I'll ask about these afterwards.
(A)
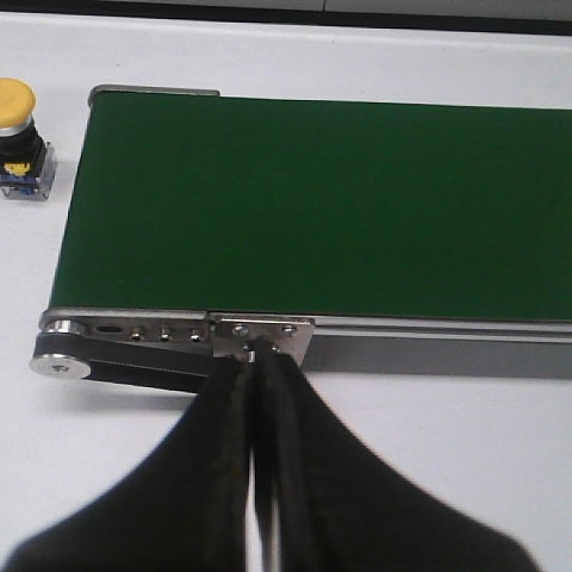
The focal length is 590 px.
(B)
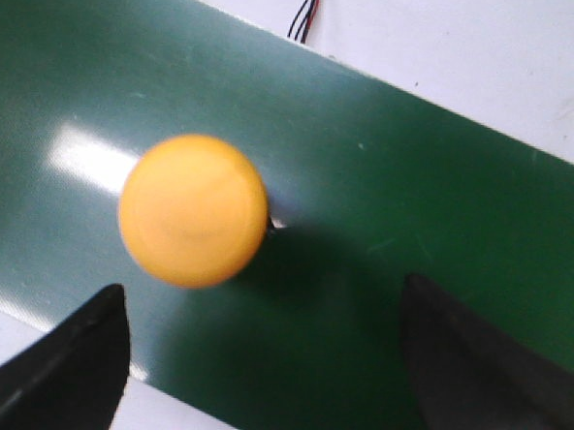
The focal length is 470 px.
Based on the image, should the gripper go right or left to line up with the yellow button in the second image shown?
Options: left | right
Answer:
left
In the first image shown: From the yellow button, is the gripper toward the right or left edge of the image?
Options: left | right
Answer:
right
